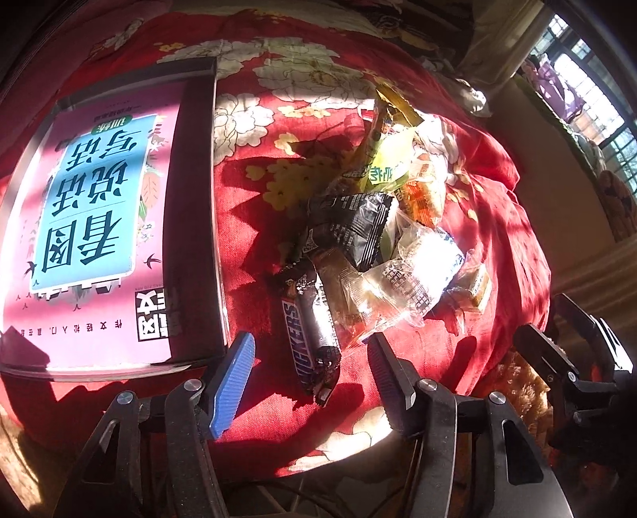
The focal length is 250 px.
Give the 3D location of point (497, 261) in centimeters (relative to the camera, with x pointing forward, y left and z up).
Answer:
(21.5, -20.1, 1.3)

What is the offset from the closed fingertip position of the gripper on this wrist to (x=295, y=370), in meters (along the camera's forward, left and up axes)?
(0.010, 0.011, -0.024)

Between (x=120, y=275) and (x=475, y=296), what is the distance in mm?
254

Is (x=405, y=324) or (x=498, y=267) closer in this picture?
(x=405, y=324)

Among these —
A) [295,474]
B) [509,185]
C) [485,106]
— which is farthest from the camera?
[485,106]

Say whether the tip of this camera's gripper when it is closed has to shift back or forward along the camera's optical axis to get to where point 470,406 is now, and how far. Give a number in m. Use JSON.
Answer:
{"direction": "back", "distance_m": 0.068}

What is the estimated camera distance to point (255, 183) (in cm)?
17.1

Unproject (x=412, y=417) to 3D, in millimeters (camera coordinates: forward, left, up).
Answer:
(65, -32, -47)

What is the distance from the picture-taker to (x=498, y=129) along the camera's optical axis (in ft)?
3.329

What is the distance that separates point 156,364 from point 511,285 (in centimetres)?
33.3

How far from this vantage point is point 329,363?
0.127 metres

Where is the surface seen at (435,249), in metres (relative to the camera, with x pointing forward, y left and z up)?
(0.137, -0.074, 0.015)

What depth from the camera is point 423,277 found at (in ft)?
0.420

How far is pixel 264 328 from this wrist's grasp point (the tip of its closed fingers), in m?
0.033

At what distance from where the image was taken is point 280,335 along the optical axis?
14.6cm

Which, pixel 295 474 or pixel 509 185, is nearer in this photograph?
pixel 295 474

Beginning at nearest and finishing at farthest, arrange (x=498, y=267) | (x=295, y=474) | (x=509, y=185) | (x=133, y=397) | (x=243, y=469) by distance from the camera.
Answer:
(x=133, y=397), (x=243, y=469), (x=295, y=474), (x=498, y=267), (x=509, y=185)

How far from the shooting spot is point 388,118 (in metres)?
0.134

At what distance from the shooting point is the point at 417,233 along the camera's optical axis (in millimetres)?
138

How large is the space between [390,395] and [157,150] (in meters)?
0.232

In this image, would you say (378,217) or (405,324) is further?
(405,324)

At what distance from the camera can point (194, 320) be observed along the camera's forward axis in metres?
0.133

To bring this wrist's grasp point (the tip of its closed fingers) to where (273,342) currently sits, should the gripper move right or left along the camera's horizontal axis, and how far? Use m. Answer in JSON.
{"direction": "left", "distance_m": 0.024}

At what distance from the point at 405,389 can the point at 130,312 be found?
15.4 cm

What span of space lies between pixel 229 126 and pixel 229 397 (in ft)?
0.700

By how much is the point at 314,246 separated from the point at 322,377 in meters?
0.077

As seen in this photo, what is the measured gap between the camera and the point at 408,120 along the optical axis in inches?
5.31
